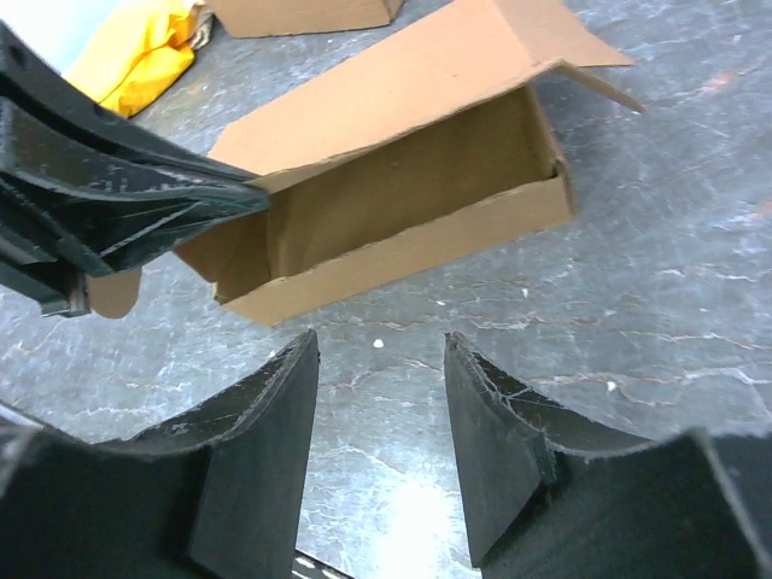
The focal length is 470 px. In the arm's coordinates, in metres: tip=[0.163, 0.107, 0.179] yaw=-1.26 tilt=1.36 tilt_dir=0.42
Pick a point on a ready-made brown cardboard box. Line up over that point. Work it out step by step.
Ready-made brown cardboard box: pixel (414, 157)
Spot straight below the gripper: (504, 426)
Error right in the image ≈ -0.049 m
Error up in the image ≈ 0.218 m
Image right, in the arm's axes = (cos(yaw), sin(yaw)) = (cos(-1.26), sin(-1.26)) = (0.306, -0.952)
Image up, in the arm's axes = (-sin(yaw), cos(yaw)) = (0.952, 0.306)
Move = error right * image right + error up * image up = -0.049 * (0.306, -0.952) + 0.218 * (0.952, 0.306) = (0.193, 0.113) m
New position = tip + move = (0.163, 0.107) + (0.193, 0.113) = (0.356, 0.220) m
Distance to move = sqrt(0.193^2 + 0.113^2) = 0.224 m
Lined up already (within 0.02 m)? 0.224 >= 0.02, so no
